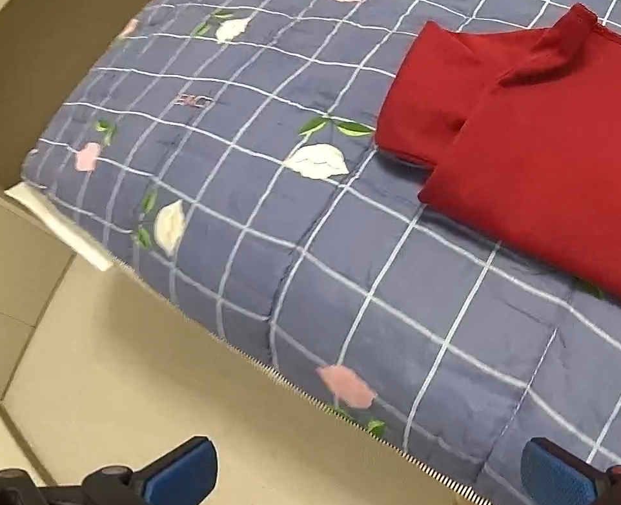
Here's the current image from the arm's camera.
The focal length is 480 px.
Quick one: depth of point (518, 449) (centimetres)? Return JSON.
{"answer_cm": 29.2}
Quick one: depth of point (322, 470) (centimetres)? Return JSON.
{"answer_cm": 87.0}
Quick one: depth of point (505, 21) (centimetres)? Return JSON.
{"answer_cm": 45.1}
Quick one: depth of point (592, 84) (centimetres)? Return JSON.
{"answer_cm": 36.8}
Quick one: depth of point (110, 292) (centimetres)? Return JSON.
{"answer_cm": 123.4}
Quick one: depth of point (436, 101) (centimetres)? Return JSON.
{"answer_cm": 38.8}
